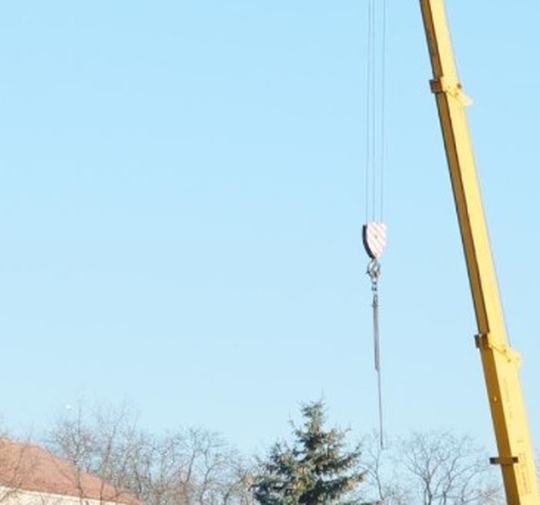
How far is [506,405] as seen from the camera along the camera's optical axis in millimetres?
38893

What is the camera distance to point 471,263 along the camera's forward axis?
3858 centimetres

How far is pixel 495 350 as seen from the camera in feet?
127

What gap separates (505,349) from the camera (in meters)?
39.0

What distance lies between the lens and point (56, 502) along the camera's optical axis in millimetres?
72267

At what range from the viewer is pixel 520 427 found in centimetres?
3921

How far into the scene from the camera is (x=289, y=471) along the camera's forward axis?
5085cm

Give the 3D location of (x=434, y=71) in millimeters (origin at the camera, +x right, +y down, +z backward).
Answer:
(2832, -3108, -38809)

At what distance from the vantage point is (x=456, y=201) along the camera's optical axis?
38794 millimetres

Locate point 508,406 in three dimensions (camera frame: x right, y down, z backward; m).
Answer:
(4.14, 2.68, -38.92)

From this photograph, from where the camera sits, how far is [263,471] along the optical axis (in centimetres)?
5209

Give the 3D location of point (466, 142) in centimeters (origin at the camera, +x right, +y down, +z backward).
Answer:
(338, -188, -3861)
